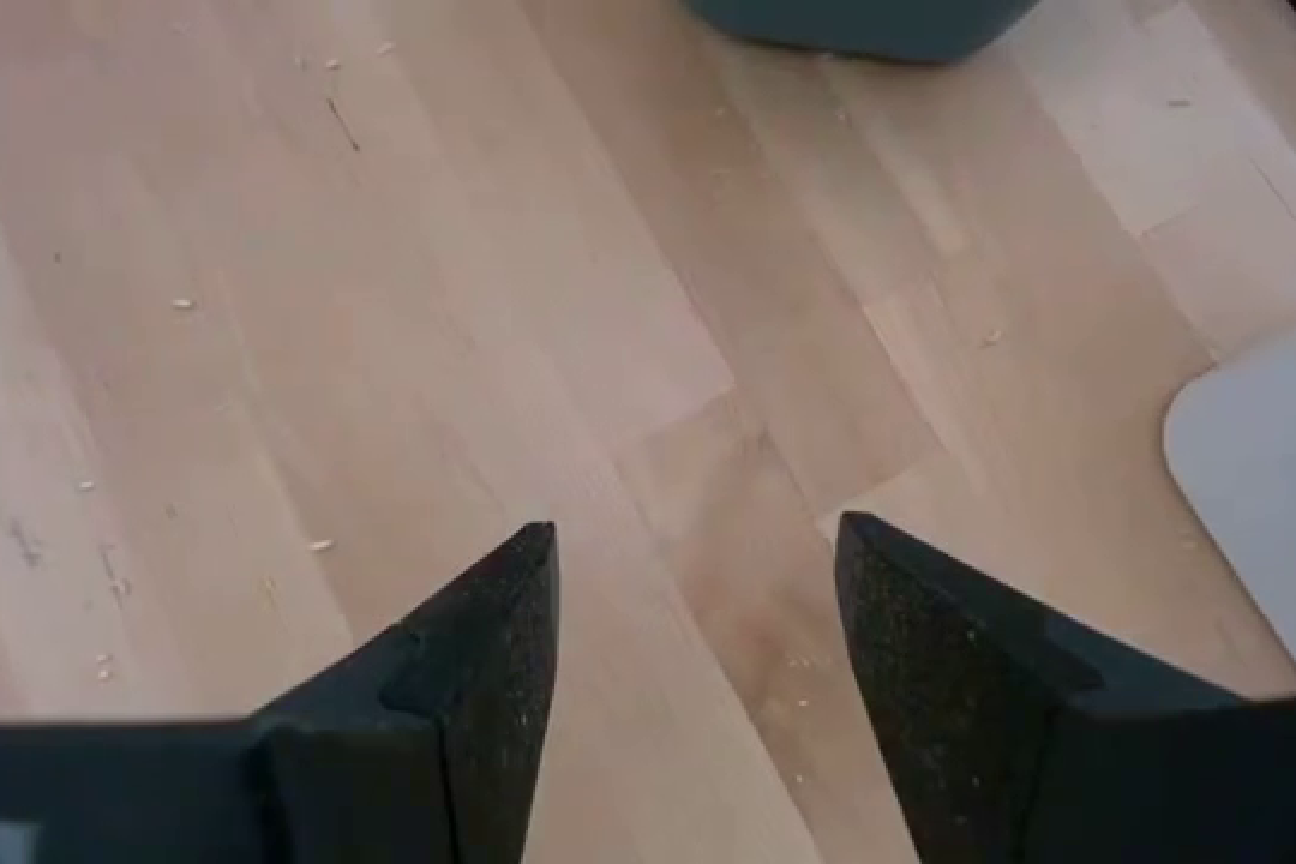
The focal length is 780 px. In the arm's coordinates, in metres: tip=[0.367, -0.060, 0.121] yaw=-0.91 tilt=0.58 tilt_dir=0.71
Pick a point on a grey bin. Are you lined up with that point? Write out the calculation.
Grey bin: at (901, 37)
Where the gripper would land: (671, 585)
Offset right in the picture ≈ 0.075 m
Offset up in the picture ≈ 0.173 m
Picture right, in the arm's axes = (cos(yaw), sin(yaw)) = (cos(-0.91), sin(-0.91)) = (0.614, -0.790)
Picture up, in the arm's axes = (-sin(yaw), cos(yaw)) = (0.790, 0.614)
Move = offset right * picture right + offset up * picture up = 0.075 * (0.614, -0.790) + 0.173 * (0.790, 0.614) = (0.183, 0.047) m
Target = tip + move = (0.367, -0.060) + (0.183, 0.047) = (0.550, -0.013) m
Length of the move = sqrt(0.183^2 + 0.047^2) = 0.189 m
Lined up (within 0.02 m)? 0.189 >= 0.02, so no
